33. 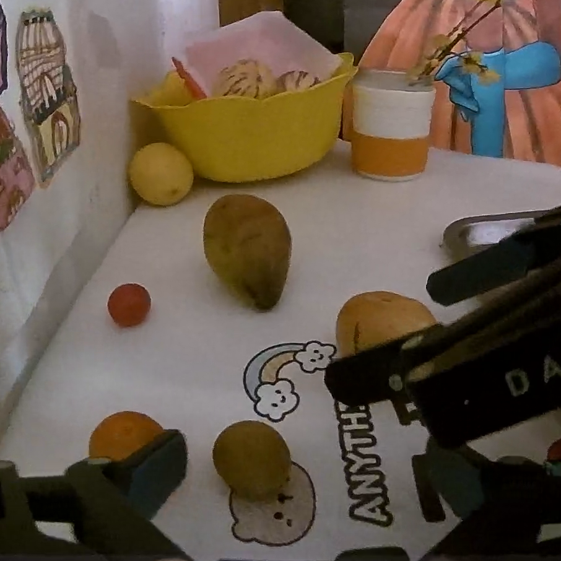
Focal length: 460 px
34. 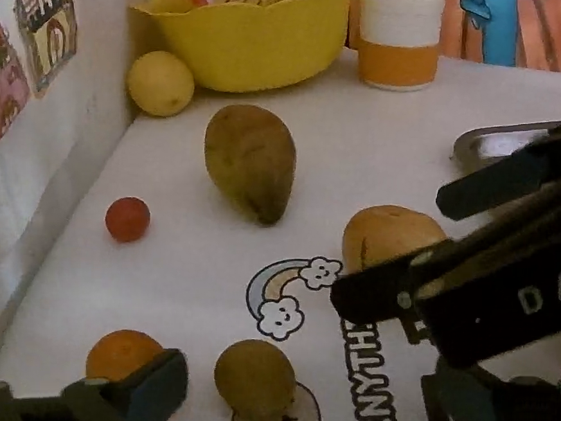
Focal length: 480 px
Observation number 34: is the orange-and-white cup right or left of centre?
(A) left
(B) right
B
